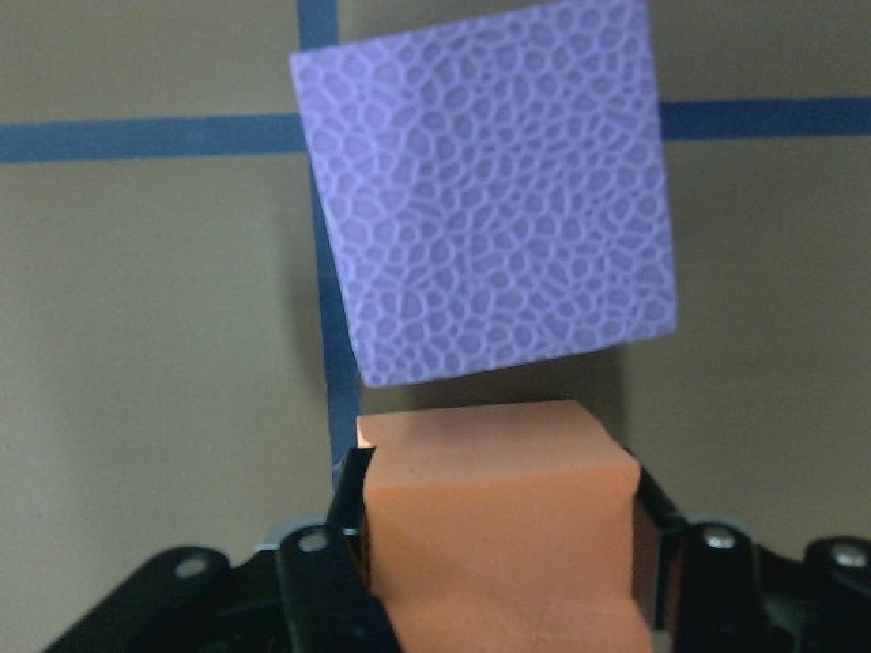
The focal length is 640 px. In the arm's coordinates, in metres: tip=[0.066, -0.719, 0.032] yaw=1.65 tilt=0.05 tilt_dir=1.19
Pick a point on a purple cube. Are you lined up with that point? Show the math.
Purple cube: at (490, 191)
Where the gripper would land: (492, 478)
Error right in the image: about -0.003 m
Error up in the image: about 0.070 m
Image right, in the arm's axes = (cos(yaw), sin(yaw)) = (cos(1.65), sin(1.65)) = (-0.079, 0.997)
Image up, in the arm's axes = (-sin(yaw), cos(yaw)) = (-0.997, -0.079)
Move = error right * image right + error up * image up = -0.003 * (-0.079, 0.997) + 0.070 * (-0.997, -0.079) = (-0.070, -0.009) m
Goal = tip + move = (0.066, -0.719) + (-0.070, -0.009) = (-0.004, -0.728) m
Distance to move = sqrt((-0.070)^2 + (-0.009)^2) = 0.071 m
Lined up (within 0.02 m)? 0.071 >= 0.02, so no
